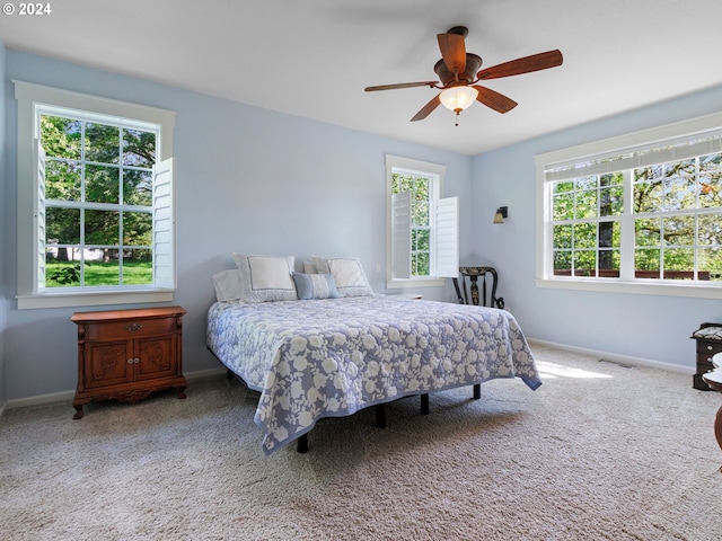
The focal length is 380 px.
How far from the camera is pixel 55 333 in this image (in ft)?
9.79

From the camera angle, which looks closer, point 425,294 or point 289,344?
point 289,344

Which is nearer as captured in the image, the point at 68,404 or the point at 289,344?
the point at 289,344

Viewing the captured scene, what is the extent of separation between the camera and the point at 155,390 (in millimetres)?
2896

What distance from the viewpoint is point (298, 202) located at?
417 centimetres

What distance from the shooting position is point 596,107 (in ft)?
12.8

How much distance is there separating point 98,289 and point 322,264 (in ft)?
6.56

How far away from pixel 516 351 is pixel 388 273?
2.24 m

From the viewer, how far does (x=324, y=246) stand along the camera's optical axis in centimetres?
435

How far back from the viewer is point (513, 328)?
9.48 feet

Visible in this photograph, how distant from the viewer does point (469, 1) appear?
2.29 metres

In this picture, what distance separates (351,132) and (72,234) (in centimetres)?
302

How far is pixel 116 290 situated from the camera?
326 centimetres

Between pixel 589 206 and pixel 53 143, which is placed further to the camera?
pixel 589 206

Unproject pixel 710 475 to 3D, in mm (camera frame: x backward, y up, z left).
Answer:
(-1881, -1022, -1742)

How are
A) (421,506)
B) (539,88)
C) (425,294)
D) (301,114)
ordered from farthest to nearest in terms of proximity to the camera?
(425,294), (301,114), (539,88), (421,506)

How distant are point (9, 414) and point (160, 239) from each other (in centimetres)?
164

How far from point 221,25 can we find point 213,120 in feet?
4.06

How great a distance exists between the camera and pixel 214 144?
3660 mm

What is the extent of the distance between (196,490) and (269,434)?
406mm

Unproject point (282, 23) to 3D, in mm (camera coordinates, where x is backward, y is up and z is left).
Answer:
(-2508, 1647, 522)

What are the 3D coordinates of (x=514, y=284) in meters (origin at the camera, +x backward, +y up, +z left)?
(-5.22, -0.20, -2.13)

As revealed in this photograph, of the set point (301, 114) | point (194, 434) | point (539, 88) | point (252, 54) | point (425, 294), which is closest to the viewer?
point (194, 434)
